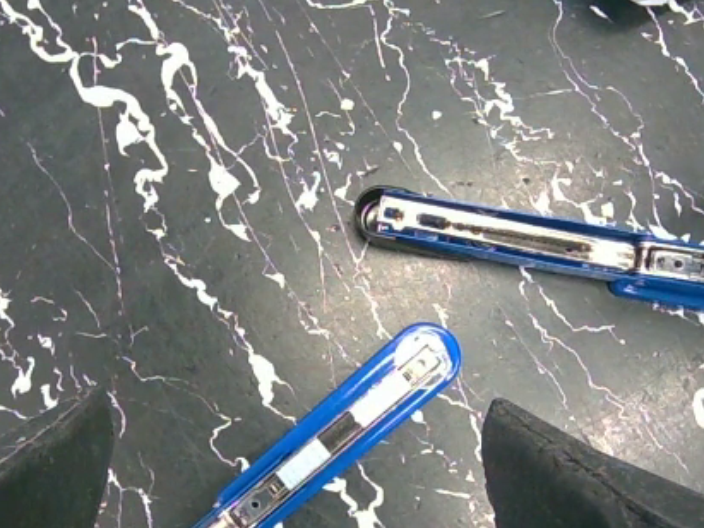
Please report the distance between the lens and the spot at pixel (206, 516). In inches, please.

12.9 inches

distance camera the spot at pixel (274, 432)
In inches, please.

14.0 inches

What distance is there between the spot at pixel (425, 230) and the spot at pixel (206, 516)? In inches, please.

7.2 inches

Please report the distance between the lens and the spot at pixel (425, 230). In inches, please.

13.5 inches

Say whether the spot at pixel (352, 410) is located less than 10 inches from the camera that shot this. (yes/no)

No

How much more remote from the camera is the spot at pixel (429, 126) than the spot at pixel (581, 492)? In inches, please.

11.1 inches

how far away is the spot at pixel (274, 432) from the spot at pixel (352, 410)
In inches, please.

2.0 inches

